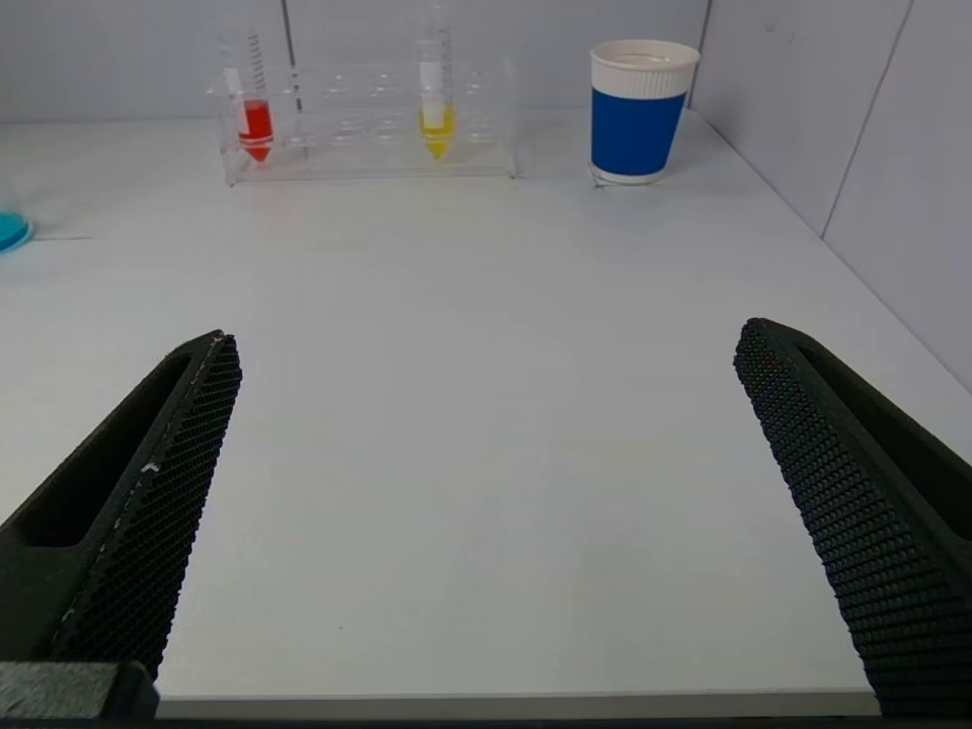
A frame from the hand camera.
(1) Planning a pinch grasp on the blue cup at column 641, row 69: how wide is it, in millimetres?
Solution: Approx. 65mm
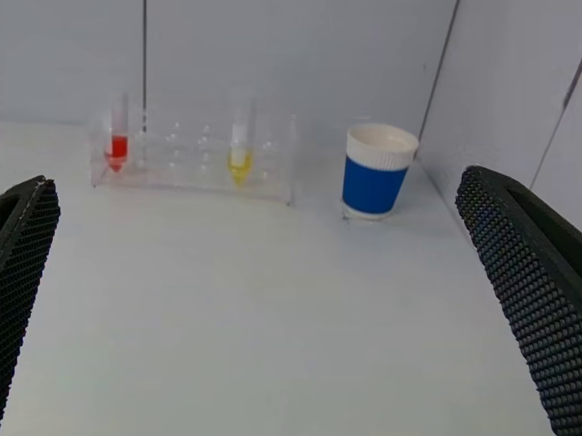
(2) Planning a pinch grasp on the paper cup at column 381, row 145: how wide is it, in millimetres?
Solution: Approx. 63mm
